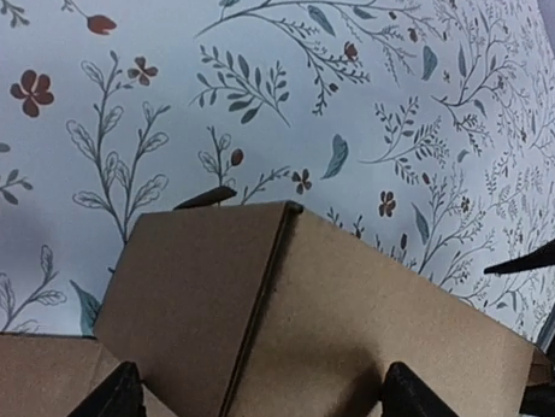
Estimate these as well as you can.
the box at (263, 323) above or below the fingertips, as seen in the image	above
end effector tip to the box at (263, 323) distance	2.7 centimetres
